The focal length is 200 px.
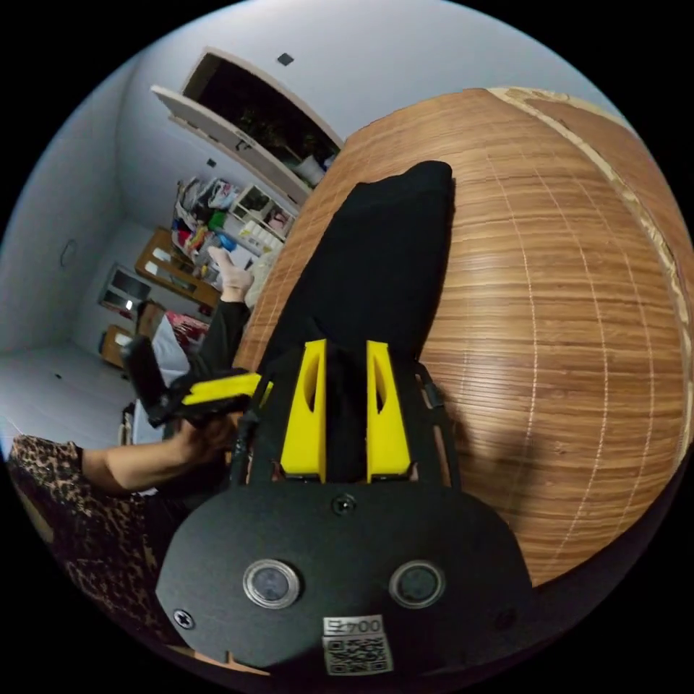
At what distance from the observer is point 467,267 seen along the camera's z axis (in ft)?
0.55

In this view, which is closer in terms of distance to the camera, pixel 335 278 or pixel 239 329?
pixel 335 278

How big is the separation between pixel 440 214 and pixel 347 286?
13.6cm

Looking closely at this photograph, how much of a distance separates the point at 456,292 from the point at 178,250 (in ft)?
13.31

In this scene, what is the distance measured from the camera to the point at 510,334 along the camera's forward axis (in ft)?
0.42

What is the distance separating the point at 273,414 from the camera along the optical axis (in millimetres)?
76

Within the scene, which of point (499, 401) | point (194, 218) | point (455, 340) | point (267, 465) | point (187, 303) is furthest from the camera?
point (187, 303)

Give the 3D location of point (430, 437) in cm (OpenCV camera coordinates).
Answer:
(3.1, 3.2, 6.8)

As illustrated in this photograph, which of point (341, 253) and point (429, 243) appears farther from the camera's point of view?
point (341, 253)

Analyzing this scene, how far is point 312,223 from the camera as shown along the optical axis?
427 mm

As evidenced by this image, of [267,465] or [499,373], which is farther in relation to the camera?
[499,373]

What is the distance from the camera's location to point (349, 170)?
44.3 cm

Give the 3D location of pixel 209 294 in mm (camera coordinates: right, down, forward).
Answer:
(-2716, -1129, 3285)

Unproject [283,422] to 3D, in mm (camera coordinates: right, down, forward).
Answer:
(-26, 27, 73)

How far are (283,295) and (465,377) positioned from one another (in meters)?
0.35

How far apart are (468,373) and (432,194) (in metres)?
0.21

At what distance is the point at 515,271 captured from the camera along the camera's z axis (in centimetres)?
13.5

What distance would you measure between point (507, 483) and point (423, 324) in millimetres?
147

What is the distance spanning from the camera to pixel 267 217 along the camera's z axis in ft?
5.89

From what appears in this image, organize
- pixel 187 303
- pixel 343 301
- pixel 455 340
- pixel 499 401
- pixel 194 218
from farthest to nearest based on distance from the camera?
1. pixel 187 303
2. pixel 194 218
3. pixel 343 301
4. pixel 455 340
5. pixel 499 401

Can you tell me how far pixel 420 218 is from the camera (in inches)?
7.45

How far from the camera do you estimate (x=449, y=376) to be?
0.15m

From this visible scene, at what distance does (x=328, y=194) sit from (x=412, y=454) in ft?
2.00
